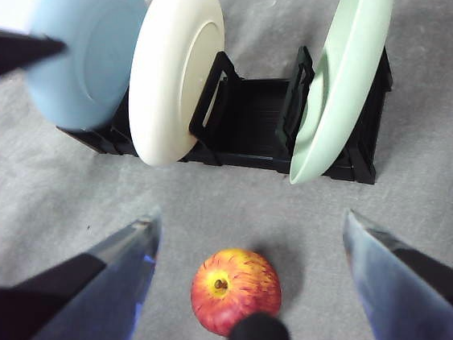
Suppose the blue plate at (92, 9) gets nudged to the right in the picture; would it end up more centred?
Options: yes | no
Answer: yes
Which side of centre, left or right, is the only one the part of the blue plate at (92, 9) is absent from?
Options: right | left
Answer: right
